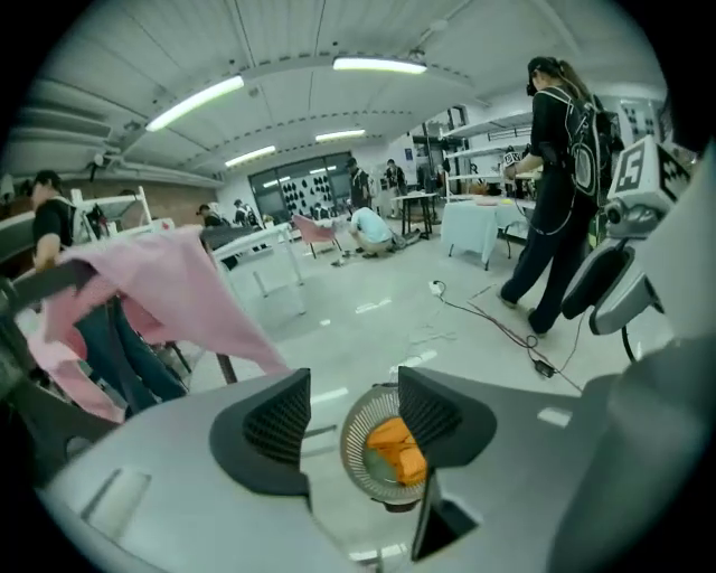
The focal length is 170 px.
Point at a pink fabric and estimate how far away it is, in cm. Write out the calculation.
Position in the image: (311, 233)
Opposite edges: (297, 226), (331, 240)
Size in pixels = sqrt((331 - 297)^2 + (240 - 226)^2) = 37 px
Physical size: about 65.9 cm
Distance = focal length * physical size / size in pixels = 170 * 65.9 / 37 = 302.8 cm
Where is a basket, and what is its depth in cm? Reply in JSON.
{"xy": [376, 406], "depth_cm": 54.5}
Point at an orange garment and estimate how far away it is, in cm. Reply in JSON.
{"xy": [392, 439], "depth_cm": 52.4}
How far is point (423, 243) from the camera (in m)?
2.581
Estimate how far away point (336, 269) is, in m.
2.325
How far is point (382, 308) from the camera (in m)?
1.371
